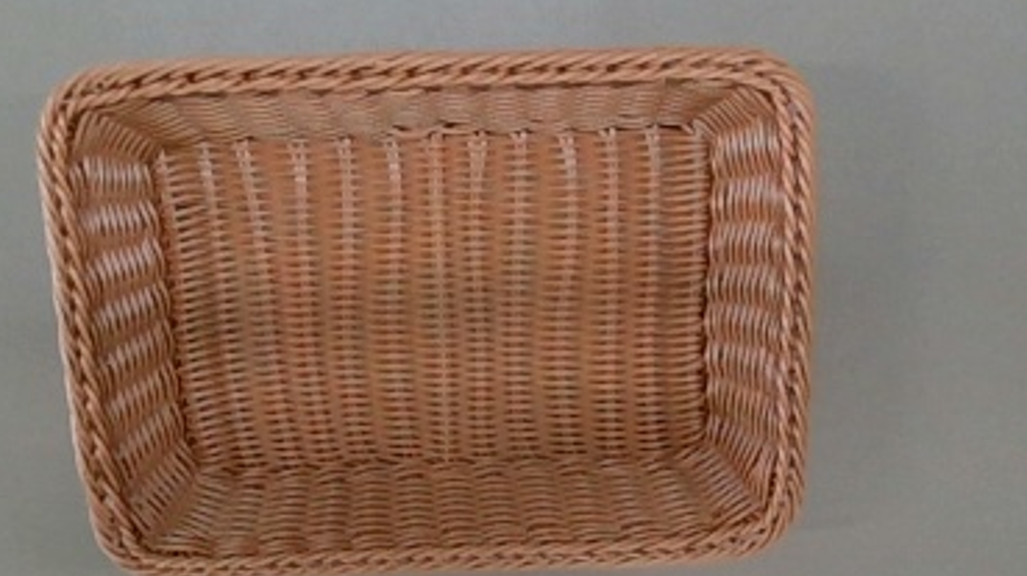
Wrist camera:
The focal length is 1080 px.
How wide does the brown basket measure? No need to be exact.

About 240 millimeters across.

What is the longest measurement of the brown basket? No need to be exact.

close to 339 millimeters

